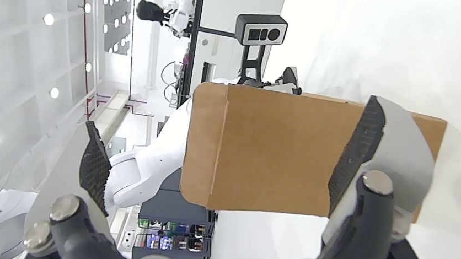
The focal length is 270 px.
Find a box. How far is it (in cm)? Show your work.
Location: (260, 149)
Edges: (263, 210), (278, 92)
Apparent size = sqrt((278 - 263)^2 + (210 - 92)^2) = 119 px
Physical size ≈ 7.7 cm
Distance = focal length * physical size / apparent size = 270 * 7.7 / 119 = 17.5 cm
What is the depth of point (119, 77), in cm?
639.6
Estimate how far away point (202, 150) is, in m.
0.16
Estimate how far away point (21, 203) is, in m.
0.51
